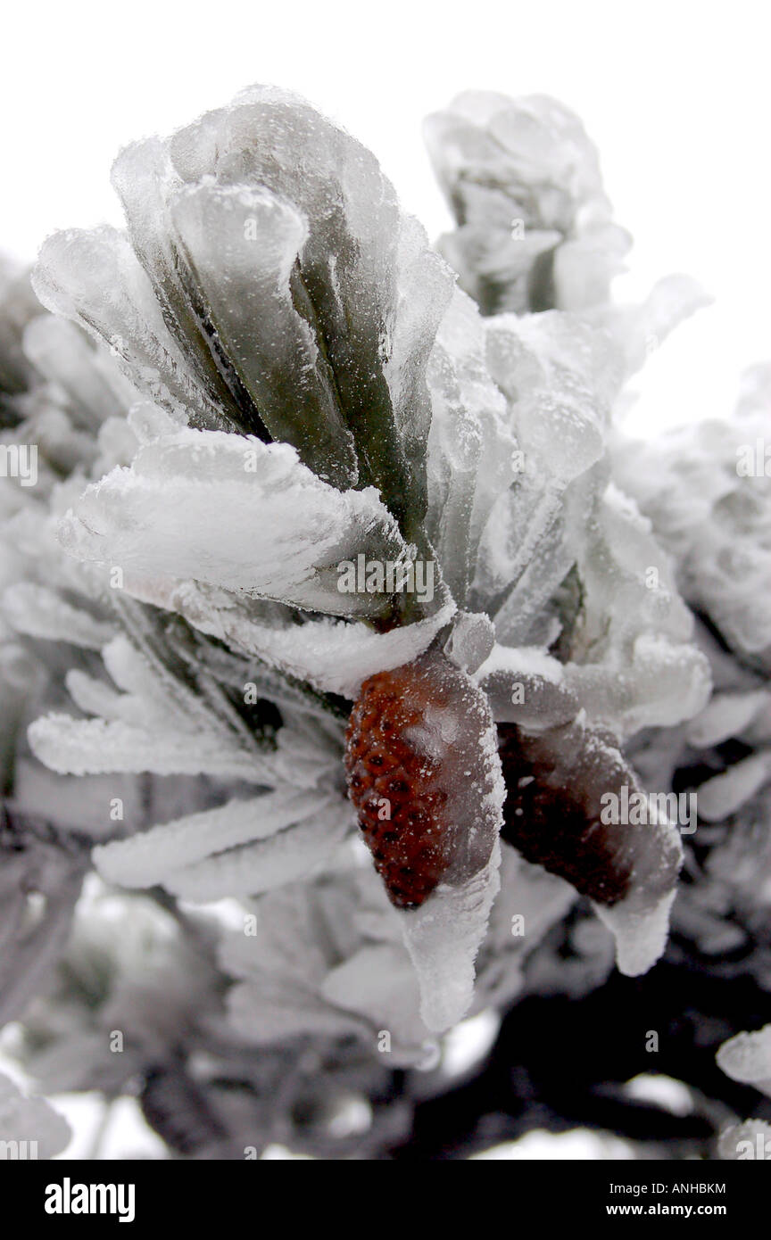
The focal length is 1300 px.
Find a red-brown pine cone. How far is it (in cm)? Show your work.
Position in the image: (398, 781)
Opposite edges: (388, 673), (410, 908)
Span in pixels = sqrt((410 - 388)^2 + (908 - 673)^2) = 236 px
Actual span ≈ 4.6 cm
Distance from the camera = focal length * actual span / span in pixels = 1300 * 4.6 / 236 = 25.3 cm
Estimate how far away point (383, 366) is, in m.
0.242
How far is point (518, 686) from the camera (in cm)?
27.4
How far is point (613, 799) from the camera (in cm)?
28.9
